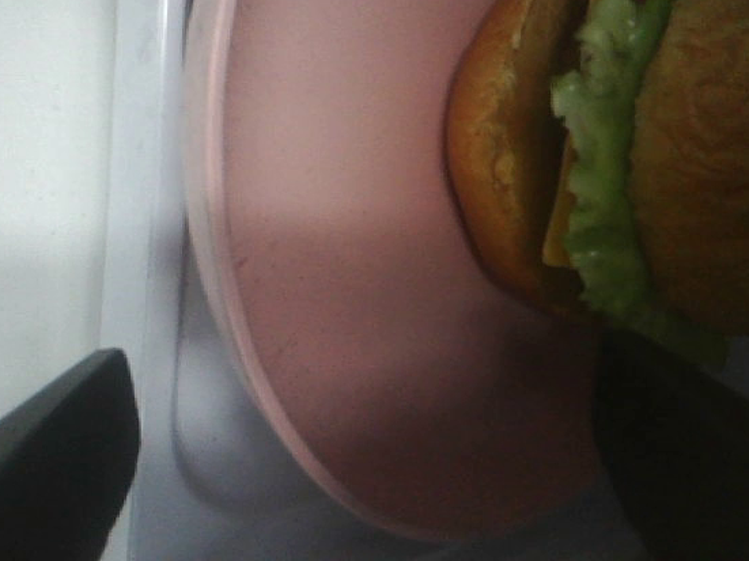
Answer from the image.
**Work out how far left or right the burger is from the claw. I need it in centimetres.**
Right: 5.4 cm

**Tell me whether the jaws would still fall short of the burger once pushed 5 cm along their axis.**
No

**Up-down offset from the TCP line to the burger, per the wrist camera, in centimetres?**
Up: 4.0 cm

